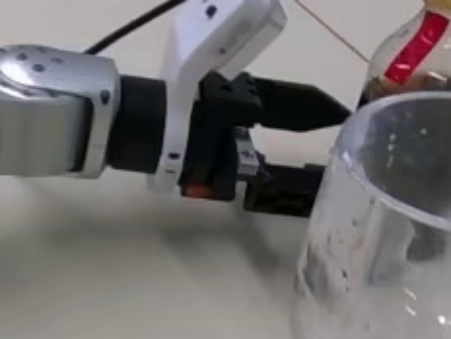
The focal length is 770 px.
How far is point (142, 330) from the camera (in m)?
0.36
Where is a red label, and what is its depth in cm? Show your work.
Pixel: (434, 26)
Endpoints: (394, 82), (440, 17)
Apparent size = √((440 - 394)² + (82 - 17)²) = 80 px
Real size ≈ 3.7 cm
Depth = focal length · real size / apparent size = 770 · 3.7 / 80 = 35.6 cm
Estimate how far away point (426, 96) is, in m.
0.20
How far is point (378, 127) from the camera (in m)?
0.20
